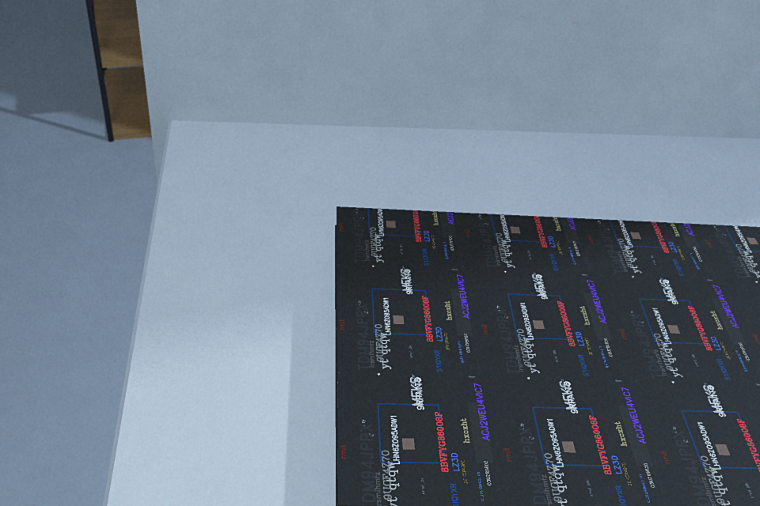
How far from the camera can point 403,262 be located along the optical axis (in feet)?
1.206

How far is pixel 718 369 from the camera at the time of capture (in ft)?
1.113

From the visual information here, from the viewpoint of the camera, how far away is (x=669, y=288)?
14.66 inches

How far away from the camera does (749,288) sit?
1.240 feet

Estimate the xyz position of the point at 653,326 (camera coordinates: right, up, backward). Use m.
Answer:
(0.121, -0.032, -0.354)

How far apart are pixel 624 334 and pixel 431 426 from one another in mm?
102

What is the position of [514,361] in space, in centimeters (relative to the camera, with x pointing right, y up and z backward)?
(5.6, -4.5, -33.1)

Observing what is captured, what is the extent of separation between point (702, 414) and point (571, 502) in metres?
0.074

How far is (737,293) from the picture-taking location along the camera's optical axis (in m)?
0.375

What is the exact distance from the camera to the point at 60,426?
109.3cm

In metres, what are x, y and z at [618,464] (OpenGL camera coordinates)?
(0.090, -0.080, -0.300)

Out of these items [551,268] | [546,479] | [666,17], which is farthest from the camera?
[666,17]

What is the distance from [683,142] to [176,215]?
1.000ft

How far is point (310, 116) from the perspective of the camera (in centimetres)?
45.8

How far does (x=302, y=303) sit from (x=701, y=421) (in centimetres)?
17.5

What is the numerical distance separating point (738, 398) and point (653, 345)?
3.9 centimetres

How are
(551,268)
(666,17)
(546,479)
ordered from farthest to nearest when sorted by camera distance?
(666,17), (551,268), (546,479)

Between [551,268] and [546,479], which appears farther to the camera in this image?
[551,268]

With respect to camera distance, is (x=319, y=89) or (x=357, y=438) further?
(x=319, y=89)

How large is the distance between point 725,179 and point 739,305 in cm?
12.1

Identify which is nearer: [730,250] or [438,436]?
[438,436]

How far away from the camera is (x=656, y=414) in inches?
12.54

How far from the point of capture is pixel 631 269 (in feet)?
1.244
